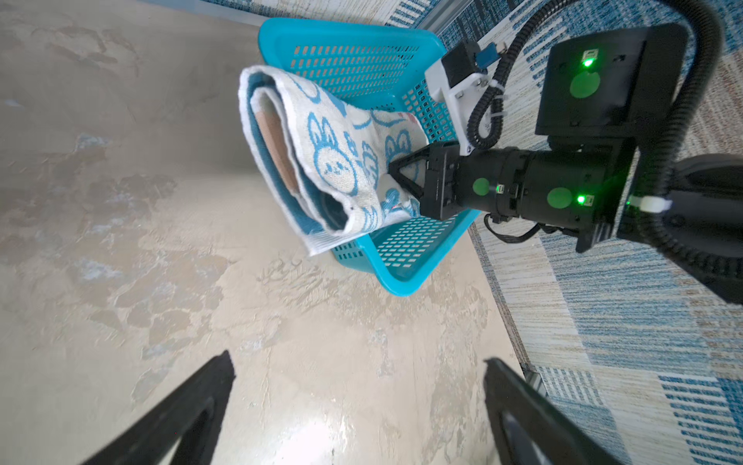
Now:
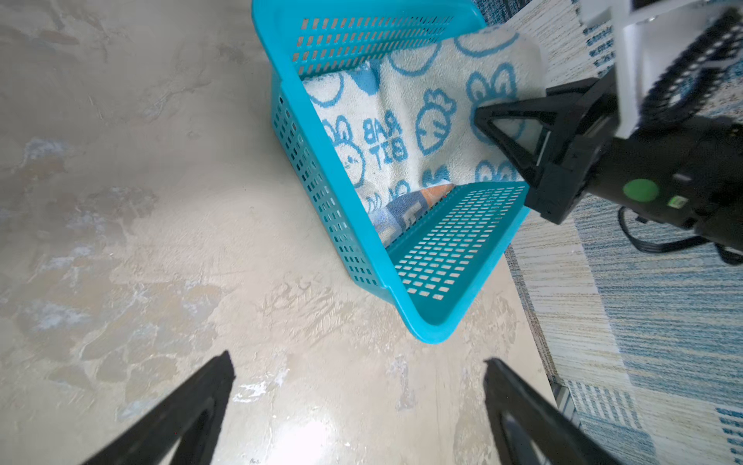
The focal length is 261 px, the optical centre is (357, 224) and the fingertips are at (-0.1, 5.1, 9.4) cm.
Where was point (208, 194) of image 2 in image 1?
[216, 183]
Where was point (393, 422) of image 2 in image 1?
[374, 386]
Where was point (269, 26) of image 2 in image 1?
[270, 48]
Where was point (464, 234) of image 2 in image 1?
[429, 226]
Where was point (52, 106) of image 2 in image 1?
[97, 109]
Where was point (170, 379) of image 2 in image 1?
[185, 329]
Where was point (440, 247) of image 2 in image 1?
[412, 232]
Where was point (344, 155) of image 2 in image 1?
[332, 160]
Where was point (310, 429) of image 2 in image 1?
[301, 383]
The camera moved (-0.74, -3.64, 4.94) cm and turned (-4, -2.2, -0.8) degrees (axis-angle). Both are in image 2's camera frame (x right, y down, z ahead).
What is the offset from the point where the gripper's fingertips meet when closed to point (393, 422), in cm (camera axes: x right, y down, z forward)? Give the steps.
In image 1: (374, 386)
Lens distortion: small
Without the rotation = (374, 386) rotated by (4, 2.2, 0.8) degrees = (381, 362)
Parallax in y = 362 − 422 = -60 px
Pixels from centre = 362 − 224 = 138 px
Depth = (focal length × move down − pixels from centre × move ahead) / parallax = (261 × (-3.64) − 138 × 4.94) / (-60) = (-950.04 − 681.72) / (-60) = -1631.76 / (-60) = 27.2 cm
Right of the camera ≈ 3.8 cm
Down from the camera ≈ 19.4 cm
Offset = (right, down, depth) − fingertips = (3.8, 19.4, 27.2) − (-0.1, 5.1, 9.4) = (3.9, 14.3, 17.8) cm
Between the fingers? no
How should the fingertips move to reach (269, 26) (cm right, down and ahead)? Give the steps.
In image 1: (270, 48)
Lens distortion: small
Without the rotation = (270, 48) rotated by (4, 2.2, 0.8) degrees = (280, 21)
Parallax in x = 280 − 269 = 11 px
Pixels from centre = 280 − 357 = -77 px
Depth = (focal length × move right − pixels from centre × move ahead) / parallax = (261 × (-0.74) − (-77) × 4.94) / 11 = (-193.14 − (-380.38)) / 11 = 187.24 / 11 = 17.0 cm
Right of the camera ≈ -5.7 cm
Down from the camera ≈ -12.1 cm
Offset = (right, down, depth) − fingertips = (-5.7, -12.1, 17.0) − (-0.1, 5.1, 9.4) = (-5.6, -17.2, 7.6) cm
Between the fingers? no
